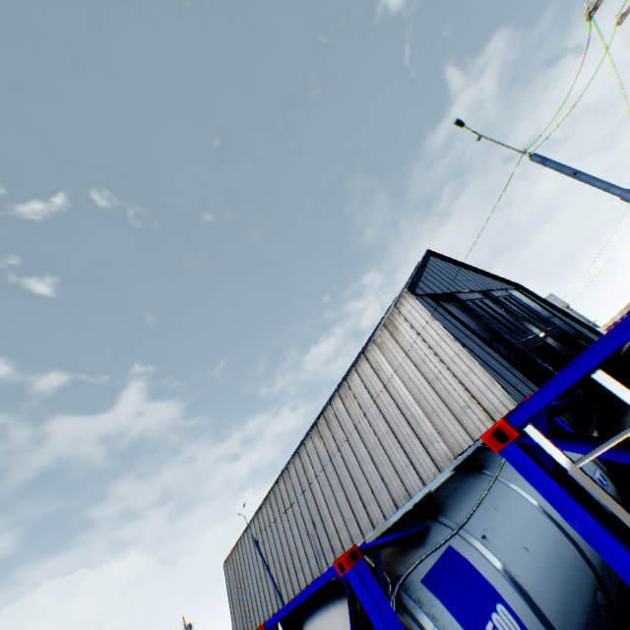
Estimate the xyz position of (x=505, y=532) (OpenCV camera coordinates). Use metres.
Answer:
(2.67, 3.04, 4.42)

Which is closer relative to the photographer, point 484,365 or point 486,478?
point 486,478

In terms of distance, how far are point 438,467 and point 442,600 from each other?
15290mm

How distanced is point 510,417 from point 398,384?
1843 cm

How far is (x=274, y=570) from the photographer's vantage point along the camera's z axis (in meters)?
31.6

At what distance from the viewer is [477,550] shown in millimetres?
4055

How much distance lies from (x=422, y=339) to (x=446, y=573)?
15.4m

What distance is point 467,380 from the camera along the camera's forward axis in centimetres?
1587

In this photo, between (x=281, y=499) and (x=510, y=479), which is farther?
(x=281, y=499)

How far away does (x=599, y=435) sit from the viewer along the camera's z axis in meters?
1.94

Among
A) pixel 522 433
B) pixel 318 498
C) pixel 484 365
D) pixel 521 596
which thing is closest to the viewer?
pixel 522 433

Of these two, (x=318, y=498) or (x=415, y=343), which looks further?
(x=318, y=498)

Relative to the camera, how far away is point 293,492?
2944cm

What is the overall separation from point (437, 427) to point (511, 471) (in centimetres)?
1233

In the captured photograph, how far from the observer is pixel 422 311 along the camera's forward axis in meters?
18.5

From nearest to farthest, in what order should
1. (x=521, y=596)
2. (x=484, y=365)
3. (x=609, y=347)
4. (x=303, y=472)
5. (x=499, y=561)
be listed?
(x=609, y=347) → (x=521, y=596) → (x=499, y=561) → (x=484, y=365) → (x=303, y=472)

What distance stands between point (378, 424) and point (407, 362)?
4.87 metres

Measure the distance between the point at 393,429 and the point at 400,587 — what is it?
1723 centimetres

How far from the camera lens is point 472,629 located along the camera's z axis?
3260mm

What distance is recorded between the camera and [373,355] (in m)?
21.7

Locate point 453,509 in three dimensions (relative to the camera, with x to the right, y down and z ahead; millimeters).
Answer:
(2055, 2888, 4680)

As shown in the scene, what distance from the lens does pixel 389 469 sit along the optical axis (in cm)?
1978

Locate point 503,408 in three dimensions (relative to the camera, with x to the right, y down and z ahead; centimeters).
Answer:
(857, 423, 1431)
